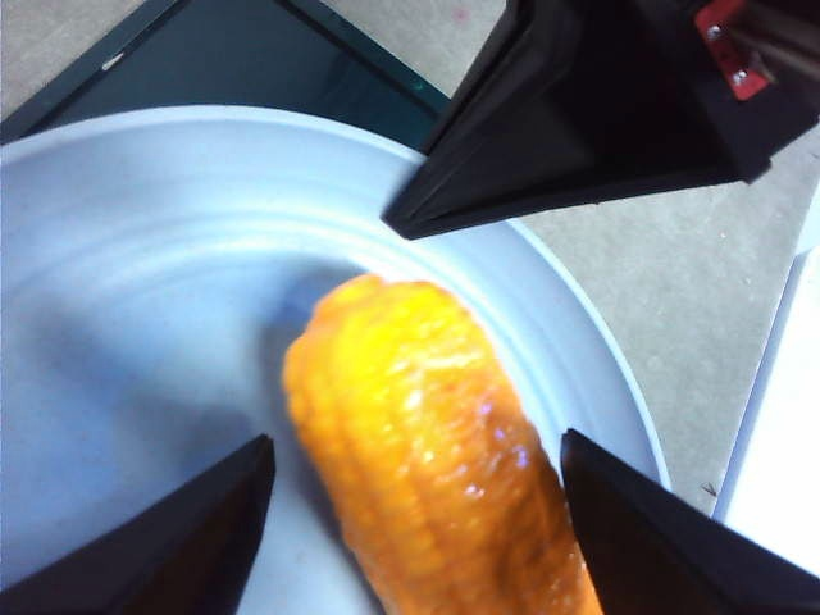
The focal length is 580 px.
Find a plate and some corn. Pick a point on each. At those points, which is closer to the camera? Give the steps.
Plate: at (177, 237), depth ~ 15.9 cm
Corn: at (419, 441), depth ~ 11.7 cm
Comparison: 11.7 < 15.9
Answer: corn
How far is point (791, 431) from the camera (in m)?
0.325
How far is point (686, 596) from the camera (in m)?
0.075
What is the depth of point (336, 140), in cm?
15.0
